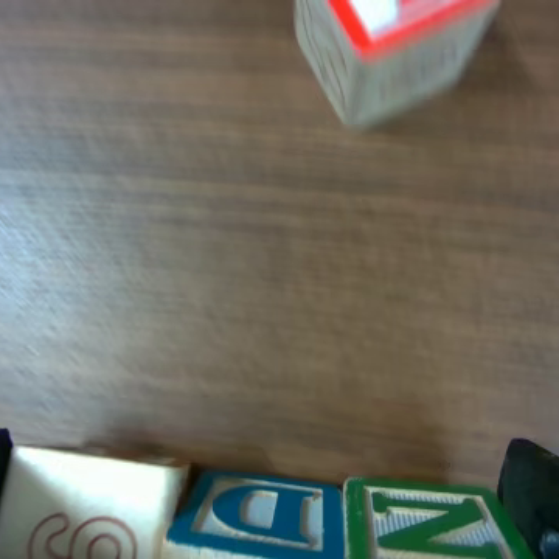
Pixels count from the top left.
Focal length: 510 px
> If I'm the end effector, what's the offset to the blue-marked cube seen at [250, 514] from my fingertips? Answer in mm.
left: 1 mm, down: 6 mm, back: 7 mm
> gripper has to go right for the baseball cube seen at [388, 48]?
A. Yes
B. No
A. Yes
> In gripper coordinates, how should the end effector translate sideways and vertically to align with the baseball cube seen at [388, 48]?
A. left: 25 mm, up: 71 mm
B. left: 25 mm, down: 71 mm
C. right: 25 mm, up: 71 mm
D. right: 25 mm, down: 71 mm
C. right: 25 mm, up: 71 mm
